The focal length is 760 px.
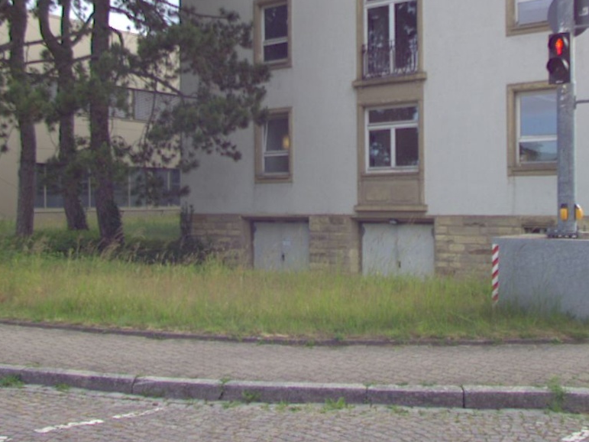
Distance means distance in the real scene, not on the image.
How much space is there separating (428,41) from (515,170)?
13.7 ft

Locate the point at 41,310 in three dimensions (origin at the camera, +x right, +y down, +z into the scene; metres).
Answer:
(-3.20, 1.09, 9.73)

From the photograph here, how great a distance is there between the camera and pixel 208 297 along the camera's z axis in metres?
9.22

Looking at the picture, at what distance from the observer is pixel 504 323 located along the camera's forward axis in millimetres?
8503

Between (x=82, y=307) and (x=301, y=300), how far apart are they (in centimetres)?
287

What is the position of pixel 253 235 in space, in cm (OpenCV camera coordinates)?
(-134, 46, 2486)

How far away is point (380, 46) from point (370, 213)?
537 cm

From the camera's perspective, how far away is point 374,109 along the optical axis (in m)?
21.6

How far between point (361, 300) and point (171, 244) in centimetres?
1747

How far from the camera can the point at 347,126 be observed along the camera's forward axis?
2204 cm

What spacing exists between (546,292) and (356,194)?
13.3 m

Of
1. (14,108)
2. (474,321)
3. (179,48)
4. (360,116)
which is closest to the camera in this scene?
(474,321)

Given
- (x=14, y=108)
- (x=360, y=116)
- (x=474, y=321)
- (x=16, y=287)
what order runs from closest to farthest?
(x=474, y=321) < (x=16, y=287) < (x=14, y=108) < (x=360, y=116)

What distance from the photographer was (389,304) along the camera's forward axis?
887 cm

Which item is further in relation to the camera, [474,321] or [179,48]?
[179,48]

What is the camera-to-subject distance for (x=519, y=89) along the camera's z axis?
18.8 metres

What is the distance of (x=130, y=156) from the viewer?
18.8m

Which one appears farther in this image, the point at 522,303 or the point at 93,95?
the point at 93,95

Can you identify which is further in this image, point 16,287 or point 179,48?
point 179,48

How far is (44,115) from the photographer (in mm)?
16797

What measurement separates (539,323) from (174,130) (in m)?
11.6

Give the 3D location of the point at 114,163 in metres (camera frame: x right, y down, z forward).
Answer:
(-4.34, -1.37, 18.46)

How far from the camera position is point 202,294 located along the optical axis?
9859 mm
